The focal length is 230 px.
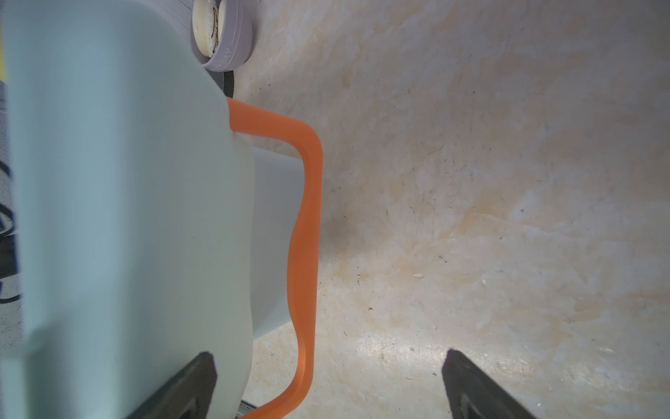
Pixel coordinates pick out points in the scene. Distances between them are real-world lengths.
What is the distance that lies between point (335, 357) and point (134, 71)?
1.056 feet

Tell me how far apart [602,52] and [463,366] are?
8.26 inches

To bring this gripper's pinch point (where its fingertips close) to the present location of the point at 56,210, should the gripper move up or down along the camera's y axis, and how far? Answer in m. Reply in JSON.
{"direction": "up", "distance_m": 0.052}

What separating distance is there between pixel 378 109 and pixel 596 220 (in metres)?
0.19

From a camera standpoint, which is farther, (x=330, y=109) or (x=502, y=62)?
(x=330, y=109)

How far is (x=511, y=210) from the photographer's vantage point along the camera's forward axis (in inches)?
7.29

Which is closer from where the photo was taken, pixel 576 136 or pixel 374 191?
pixel 576 136

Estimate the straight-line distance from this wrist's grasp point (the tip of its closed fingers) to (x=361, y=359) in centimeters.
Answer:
21.6

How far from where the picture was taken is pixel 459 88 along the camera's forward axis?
0.20m

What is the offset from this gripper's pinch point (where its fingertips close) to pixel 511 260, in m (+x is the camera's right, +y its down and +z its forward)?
(0.143, -0.019, 0.092)

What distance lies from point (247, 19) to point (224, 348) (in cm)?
41.0

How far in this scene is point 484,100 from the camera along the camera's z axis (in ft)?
0.63

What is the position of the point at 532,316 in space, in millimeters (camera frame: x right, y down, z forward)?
(155, 71, 181)

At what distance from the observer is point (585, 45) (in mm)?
157

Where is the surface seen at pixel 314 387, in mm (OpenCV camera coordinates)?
(-23, 224, 331)

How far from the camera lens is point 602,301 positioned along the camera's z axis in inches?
6.21

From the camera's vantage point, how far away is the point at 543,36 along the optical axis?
0.555ft

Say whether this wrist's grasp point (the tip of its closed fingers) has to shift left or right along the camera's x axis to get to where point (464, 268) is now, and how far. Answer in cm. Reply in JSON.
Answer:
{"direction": "right", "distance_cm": 11.8}

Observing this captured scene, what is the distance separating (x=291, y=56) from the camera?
0.33 meters

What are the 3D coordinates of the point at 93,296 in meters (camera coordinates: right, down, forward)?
(-0.069, 0.021, 0.068)

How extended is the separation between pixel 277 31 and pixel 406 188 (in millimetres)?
296

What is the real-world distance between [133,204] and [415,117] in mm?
228

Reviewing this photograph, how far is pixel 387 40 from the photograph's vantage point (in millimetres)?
241

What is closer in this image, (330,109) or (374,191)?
(374,191)

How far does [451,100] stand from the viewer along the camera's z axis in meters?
0.21

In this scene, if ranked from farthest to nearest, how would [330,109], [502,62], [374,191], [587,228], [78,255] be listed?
[330,109] > [374,191] > [502,62] > [587,228] > [78,255]

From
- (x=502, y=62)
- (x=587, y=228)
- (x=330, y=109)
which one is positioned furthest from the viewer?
(x=330, y=109)
